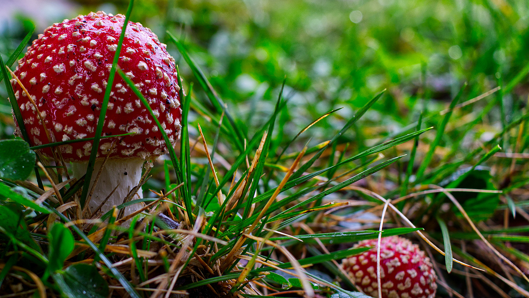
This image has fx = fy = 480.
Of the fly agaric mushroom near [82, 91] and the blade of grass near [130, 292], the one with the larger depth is the fly agaric mushroom.
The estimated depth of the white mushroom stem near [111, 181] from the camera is 22.6 centimeters.
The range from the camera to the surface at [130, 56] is 20.5 centimeters.
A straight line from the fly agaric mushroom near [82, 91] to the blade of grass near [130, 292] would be 8.4 centimeters long.
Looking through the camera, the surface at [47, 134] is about 20.0 centimeters away.
